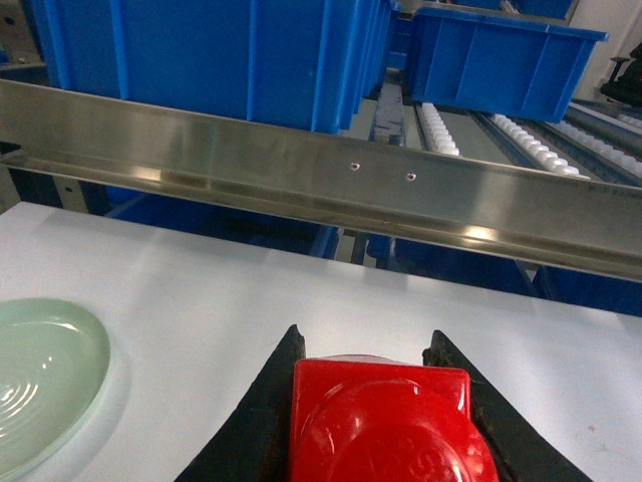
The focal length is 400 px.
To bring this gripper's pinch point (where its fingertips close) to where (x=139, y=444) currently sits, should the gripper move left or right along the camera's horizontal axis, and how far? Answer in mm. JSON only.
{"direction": "left", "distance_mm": 161}

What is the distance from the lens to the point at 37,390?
13.43 inches

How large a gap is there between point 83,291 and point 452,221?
0.406 m

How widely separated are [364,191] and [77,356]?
1.042 ft

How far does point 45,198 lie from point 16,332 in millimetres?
418

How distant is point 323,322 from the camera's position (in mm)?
442

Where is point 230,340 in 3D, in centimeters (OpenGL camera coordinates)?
(-10.2, -9.4, -41.0)

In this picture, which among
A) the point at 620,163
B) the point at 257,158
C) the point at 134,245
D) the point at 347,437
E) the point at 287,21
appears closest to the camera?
the point at 347,437

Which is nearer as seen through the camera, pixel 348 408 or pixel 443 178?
pixel 348 408

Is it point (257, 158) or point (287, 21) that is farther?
point (257, 158)

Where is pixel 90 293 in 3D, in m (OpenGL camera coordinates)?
(-0.261, -0.049, -0.435)

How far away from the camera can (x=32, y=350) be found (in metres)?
0.369

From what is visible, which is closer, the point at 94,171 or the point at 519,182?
the point at 519,182

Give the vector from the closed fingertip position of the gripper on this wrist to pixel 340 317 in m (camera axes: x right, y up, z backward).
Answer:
(0.003, -0.054, -0.349)

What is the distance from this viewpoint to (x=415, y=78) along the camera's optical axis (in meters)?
0.828

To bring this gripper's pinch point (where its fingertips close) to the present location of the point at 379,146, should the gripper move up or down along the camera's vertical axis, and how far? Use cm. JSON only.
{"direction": "up", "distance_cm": 12.3}

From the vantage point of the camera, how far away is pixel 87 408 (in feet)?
1.042

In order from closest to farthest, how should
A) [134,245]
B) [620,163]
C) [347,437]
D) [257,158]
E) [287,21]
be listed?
[347,437] < [287,21] < [257,158] < [134,245] < [620,163]

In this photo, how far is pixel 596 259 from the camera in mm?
435

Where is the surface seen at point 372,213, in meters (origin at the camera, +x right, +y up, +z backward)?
(0.046, 0.039, -0.435)

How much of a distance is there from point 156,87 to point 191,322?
9.54 inches

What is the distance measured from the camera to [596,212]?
0.397 metres

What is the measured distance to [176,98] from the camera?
1.326 feet

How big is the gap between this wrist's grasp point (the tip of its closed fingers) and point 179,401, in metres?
0.310

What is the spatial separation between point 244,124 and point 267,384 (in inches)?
14.25

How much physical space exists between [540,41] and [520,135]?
222mm

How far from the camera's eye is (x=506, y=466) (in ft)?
0.207
